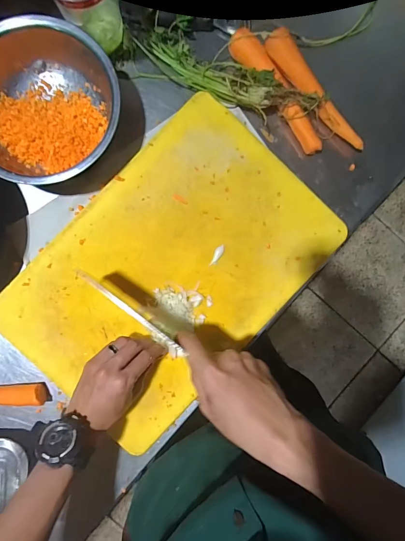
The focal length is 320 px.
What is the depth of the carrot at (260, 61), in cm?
45.6
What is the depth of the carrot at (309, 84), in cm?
45.9
